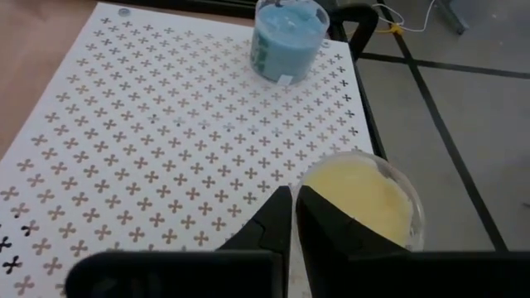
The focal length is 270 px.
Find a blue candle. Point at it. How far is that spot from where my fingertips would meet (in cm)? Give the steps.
Where the fingertips would meet: at (292, 196), depth ≈ 10.9 cm
Blue candle: at (291, 21), depth ≈ 18.0 cm
Ahead = object depth − fingertip depth = 18.0 − 10.9 = 7.1 cm
Right of the fingertips ≈ 0.7 cm
Down from the fingertips ≈ -10.5 cm
Distance = √(ahead² + right² + down²) = √(7.1² + 0.7² + (-10.5)²) = 12.7 cm
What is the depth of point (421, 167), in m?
1.37
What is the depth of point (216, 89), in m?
0.19
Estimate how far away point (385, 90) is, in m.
1.64
